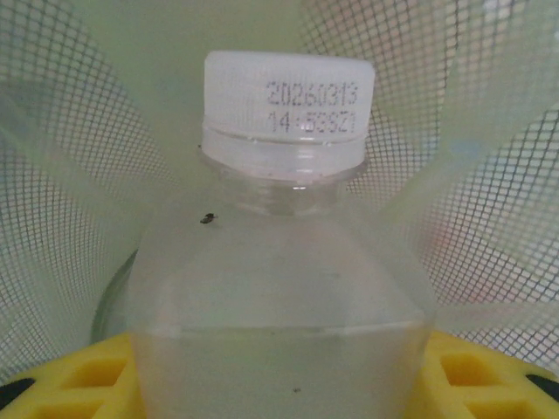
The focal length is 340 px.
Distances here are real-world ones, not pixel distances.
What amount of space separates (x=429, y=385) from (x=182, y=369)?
0.043 meters

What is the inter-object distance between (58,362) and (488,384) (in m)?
0.083

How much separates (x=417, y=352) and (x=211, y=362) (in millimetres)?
41

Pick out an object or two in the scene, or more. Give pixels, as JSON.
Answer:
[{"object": "white cap", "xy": [288, 96]}, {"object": "clear plastic bottle", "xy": [288, 288]}]

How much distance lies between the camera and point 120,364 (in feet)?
0.227

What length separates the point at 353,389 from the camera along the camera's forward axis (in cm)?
6.0

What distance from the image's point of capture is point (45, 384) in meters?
0.060

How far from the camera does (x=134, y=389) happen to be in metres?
0.060

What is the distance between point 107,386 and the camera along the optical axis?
0.062 m

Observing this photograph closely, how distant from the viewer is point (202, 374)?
0.186 ft

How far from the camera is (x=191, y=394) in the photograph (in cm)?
5.8

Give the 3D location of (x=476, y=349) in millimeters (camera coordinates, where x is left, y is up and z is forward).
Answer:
(-42, -29, 71)

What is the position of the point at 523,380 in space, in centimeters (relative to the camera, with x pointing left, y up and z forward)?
(-4.5, -3.0, 6.1)

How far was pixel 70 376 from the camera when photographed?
6.3 centimetres
